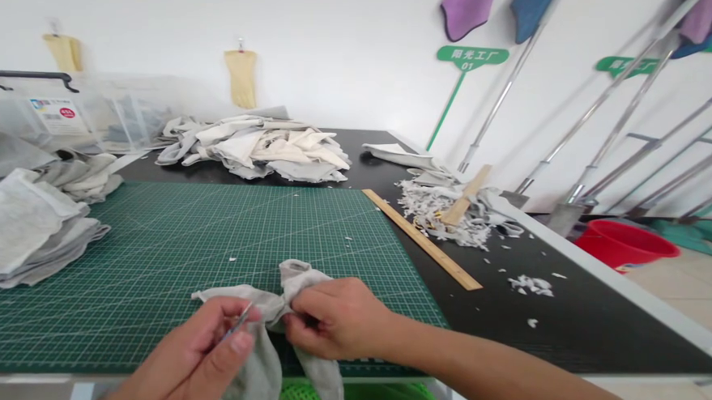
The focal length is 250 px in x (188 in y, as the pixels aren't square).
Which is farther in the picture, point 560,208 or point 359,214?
point 560,208

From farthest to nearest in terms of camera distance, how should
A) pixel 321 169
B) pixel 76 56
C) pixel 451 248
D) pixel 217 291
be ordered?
pixel 76 56, pixel 321 169, pixel 451 248, pixel 217 291

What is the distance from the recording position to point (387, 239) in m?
0.478

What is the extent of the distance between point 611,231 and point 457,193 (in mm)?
1874

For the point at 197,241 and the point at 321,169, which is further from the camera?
the point at 321,169

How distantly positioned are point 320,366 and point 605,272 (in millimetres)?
540

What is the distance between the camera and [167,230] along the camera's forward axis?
38.4 centimetres

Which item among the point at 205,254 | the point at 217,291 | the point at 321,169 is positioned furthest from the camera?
the point at 321,169

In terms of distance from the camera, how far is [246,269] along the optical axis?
1.138 ft

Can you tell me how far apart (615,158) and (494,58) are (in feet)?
4.192

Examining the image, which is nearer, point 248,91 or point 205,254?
point 205,254

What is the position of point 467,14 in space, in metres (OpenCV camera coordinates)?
(0.421, -0.953, 1.032)

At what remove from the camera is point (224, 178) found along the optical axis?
691 mm

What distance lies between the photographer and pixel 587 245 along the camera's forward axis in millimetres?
1927

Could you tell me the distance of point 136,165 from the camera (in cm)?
79.5

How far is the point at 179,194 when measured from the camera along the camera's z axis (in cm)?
49.1

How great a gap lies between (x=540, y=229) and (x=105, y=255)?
0.824 m

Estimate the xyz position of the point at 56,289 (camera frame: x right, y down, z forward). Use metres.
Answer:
(-0.385, 0.158, 0.253)

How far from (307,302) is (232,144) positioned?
58.7 centimetres

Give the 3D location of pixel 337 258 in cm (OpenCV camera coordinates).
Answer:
(-3.2, 12.3, 40.6)

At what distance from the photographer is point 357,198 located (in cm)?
60.4

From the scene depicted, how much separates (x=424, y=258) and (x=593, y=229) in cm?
197.0

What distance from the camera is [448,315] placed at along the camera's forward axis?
36.0cm
